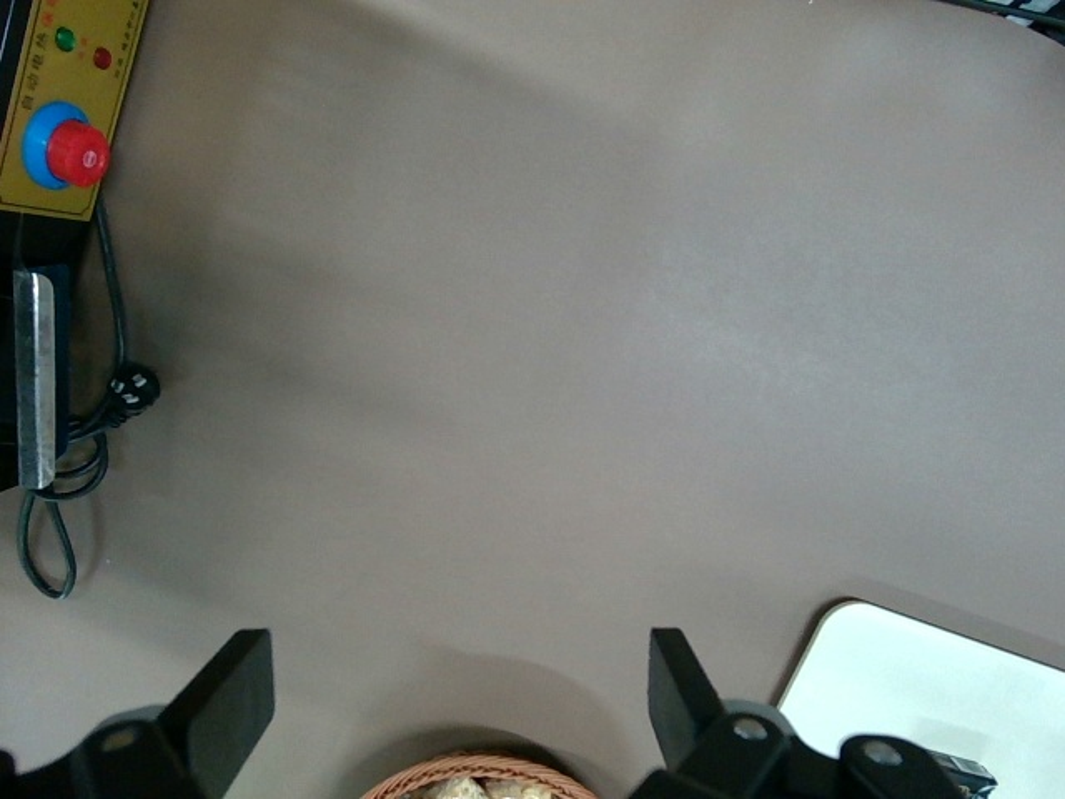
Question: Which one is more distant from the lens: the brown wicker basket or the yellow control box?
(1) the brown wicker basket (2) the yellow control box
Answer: (1)

